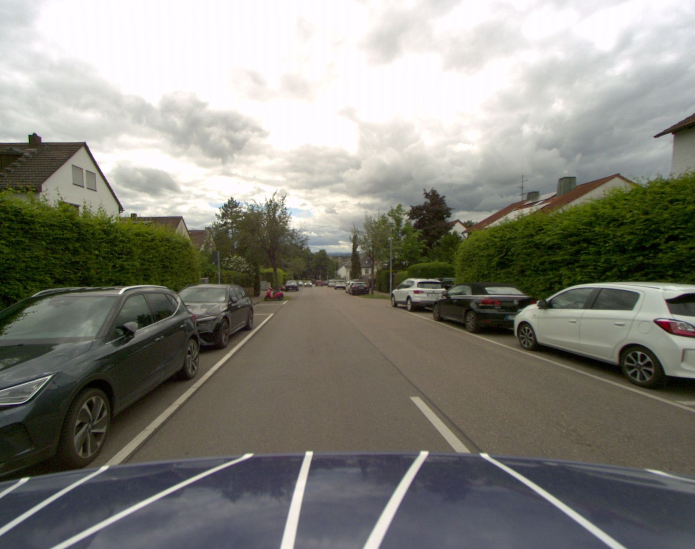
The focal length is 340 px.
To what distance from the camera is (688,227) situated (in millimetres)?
8362

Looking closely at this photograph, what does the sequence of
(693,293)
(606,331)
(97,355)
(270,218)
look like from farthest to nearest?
1. (270,218)
2. (693,293)
3. (606,331)
4. (97,355)

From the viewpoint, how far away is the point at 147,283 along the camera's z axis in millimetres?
10543

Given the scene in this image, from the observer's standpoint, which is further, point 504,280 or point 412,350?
point 504,280

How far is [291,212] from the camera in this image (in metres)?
28.9

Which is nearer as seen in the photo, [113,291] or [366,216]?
[113,291]

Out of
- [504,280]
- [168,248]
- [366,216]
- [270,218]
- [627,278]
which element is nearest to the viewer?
[627,278]

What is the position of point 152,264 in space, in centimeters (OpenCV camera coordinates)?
(-642, -32, 1047)

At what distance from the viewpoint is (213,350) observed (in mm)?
7052

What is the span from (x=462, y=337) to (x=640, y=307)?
498 centimetres

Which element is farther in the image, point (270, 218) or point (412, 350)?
point (270, 218)

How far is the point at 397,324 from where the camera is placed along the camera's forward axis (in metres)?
12.6

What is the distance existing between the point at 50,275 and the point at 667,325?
10.4m

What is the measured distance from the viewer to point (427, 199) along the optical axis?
48.1 meters

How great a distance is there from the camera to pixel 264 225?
28858 millimetres

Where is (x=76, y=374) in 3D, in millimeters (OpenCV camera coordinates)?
(-2356, 864, 2685)

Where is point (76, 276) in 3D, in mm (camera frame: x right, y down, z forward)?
(-6172, 33, 7068)

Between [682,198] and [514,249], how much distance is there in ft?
19.4

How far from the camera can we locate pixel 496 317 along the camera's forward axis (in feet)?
30.2

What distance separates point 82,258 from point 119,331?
347cm

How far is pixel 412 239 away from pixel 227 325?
111ft

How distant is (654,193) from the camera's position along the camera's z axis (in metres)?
9.87

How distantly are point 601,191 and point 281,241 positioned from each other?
81.0ft
